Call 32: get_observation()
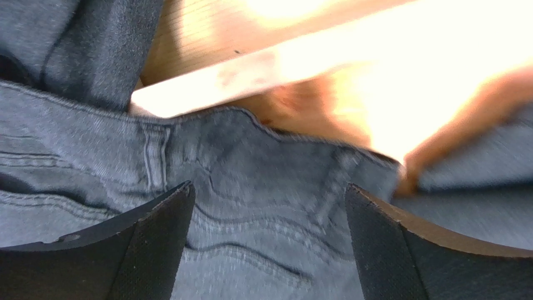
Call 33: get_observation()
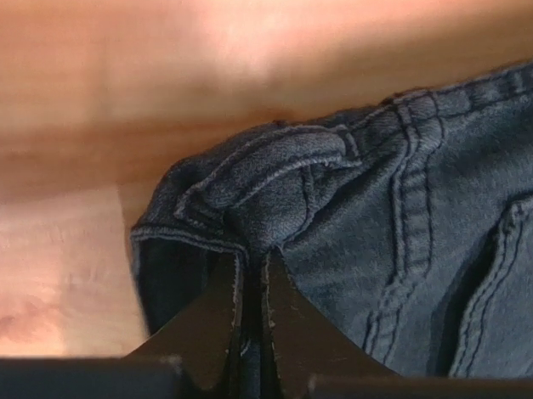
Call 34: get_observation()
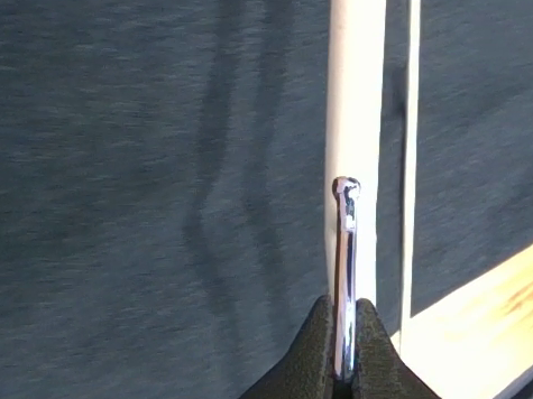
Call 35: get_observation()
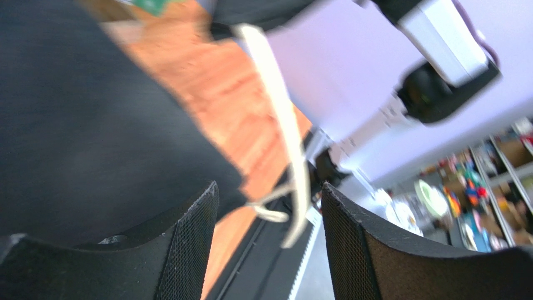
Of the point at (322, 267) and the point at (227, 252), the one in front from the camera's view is the point at (227, 252).
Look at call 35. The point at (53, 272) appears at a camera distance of 0.040 m.
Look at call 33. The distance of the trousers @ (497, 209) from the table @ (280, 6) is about 0.094 m.
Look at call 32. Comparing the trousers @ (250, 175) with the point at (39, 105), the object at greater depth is the trousers @ (250, 175).
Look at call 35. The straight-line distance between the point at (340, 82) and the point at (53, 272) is 0.894 m.
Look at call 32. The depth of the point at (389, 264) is 0.092 m.
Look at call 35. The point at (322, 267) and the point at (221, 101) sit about 0.474 m from each other.
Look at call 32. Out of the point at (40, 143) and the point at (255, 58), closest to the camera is the point at (255, 58).
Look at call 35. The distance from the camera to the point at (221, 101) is 0.702 m.
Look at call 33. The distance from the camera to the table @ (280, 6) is 0.163 m.
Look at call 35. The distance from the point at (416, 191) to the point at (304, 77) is 0.522 m.
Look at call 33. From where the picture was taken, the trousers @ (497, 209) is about 0.178 m away.
